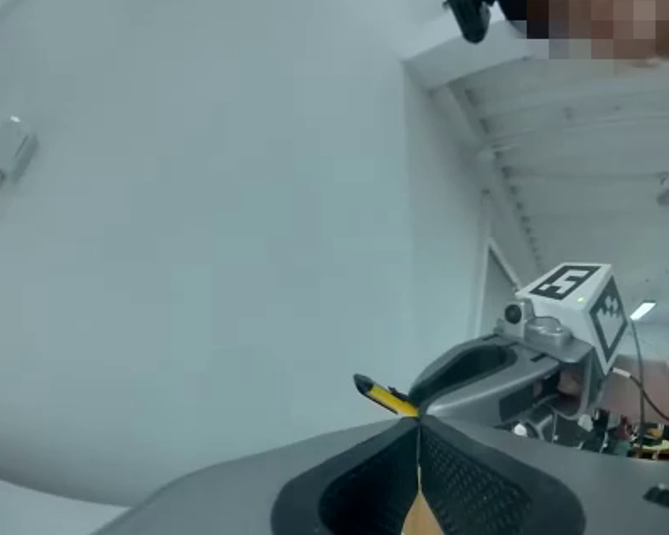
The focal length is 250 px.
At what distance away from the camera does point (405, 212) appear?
114.2 cm

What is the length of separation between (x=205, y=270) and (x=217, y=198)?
0.584ft

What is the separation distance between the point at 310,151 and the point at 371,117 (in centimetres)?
38.0

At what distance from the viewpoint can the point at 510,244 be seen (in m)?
2.36

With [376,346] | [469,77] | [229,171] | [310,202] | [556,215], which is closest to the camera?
[229,171]

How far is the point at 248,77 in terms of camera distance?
2.245 feet

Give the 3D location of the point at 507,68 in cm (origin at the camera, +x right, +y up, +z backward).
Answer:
(95.5, 127.5, -112.9)

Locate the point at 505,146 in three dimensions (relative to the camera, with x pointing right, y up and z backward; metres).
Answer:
(1.236, 0.972, -1.575)

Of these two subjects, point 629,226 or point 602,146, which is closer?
point 602,146

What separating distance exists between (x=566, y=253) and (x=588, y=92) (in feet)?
7.09

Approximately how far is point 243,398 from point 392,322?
0.66 metres

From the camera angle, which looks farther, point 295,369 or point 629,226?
point 629,226

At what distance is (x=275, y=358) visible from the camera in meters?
0.73

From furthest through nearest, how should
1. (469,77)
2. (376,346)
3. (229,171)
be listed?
(469,77) → (376,346) → (229,171)

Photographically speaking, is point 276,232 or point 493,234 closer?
point 276,232

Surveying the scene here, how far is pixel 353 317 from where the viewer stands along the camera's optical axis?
92.4cm

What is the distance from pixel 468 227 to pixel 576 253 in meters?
2.12

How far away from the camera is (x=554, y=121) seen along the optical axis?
4.062 feet

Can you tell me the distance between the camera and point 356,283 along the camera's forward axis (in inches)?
36.98

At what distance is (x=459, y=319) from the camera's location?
5.018ft

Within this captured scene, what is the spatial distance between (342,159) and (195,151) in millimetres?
485

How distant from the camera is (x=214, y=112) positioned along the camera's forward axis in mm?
637

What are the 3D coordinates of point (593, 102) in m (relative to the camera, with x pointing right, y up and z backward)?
(1.555, 1.159, -0.963)
